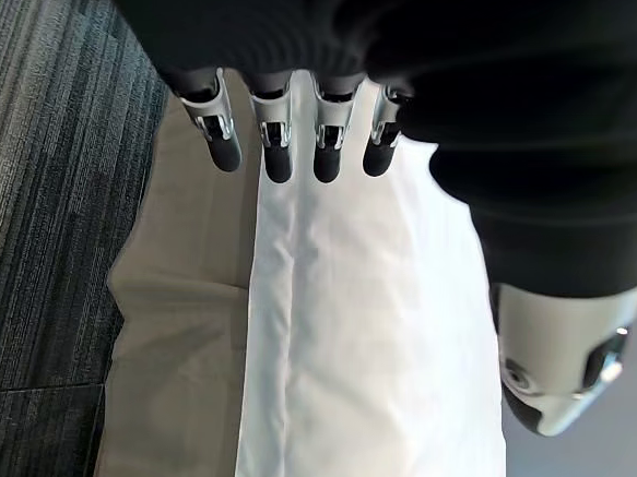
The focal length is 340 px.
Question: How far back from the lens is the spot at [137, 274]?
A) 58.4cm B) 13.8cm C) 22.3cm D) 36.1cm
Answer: D

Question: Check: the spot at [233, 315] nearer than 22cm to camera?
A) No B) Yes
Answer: A

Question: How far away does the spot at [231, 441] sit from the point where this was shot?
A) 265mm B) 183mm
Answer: A

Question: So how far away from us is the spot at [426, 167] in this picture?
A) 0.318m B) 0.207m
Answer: A

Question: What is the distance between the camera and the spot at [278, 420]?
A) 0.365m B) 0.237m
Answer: B

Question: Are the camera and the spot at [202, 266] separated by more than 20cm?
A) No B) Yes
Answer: B

